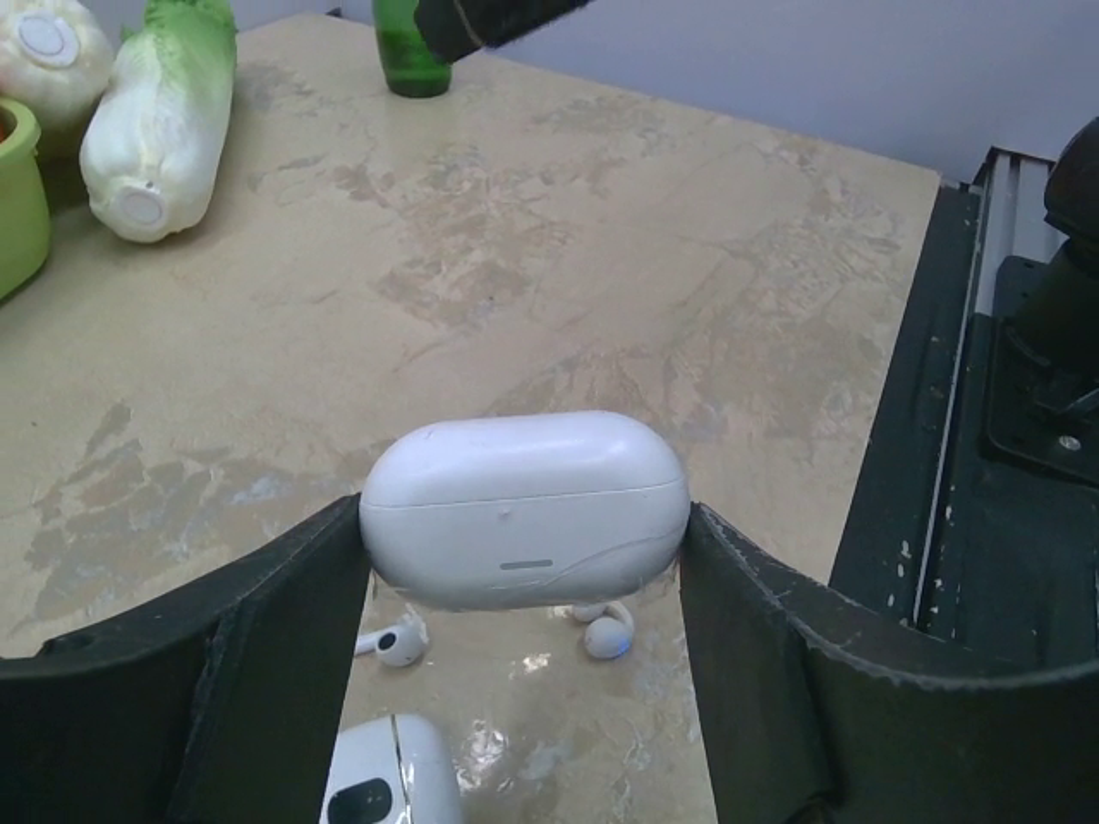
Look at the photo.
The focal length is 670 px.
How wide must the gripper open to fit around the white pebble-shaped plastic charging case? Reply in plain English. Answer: Roughly 3.7 centimetres.
